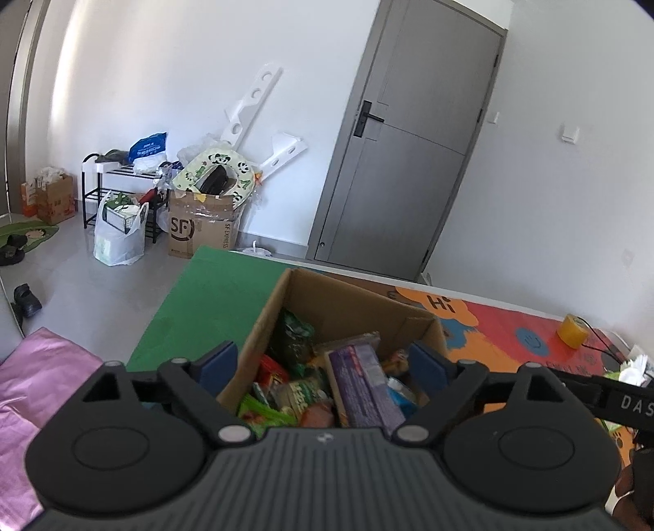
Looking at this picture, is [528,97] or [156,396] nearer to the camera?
[156,396]

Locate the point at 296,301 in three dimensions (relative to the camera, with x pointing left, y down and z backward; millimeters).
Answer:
(26, 27, -289)

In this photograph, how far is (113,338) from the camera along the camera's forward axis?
3.422 ft

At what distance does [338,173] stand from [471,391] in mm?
1810

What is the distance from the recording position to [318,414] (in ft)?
0.67

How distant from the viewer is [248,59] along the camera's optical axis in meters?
1.37

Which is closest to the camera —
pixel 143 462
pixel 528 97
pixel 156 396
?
pixel 143 462

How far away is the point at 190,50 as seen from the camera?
1.30 m

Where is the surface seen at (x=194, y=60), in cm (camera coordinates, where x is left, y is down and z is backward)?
(75.6, -123.8, -133.2)

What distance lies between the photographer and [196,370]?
0.10 metres

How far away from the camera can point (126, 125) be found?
147.5 cm

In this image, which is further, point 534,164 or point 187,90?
point 187,90

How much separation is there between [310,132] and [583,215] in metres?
1.46

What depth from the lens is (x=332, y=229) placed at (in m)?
1.96

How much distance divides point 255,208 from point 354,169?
2.175 ft

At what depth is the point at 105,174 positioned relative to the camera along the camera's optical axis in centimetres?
157.3

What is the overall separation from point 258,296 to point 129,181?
5.790 ft

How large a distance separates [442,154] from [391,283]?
156.0cm

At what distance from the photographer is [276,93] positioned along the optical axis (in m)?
1.50

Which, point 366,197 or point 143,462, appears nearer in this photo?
point 143,462

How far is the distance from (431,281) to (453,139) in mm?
970

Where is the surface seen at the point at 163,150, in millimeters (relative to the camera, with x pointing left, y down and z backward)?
(994, -755, -1583)

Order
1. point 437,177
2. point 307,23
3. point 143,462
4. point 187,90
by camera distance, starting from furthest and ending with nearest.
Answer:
point 437,177
point 187,90
point 307,23
point 143,462
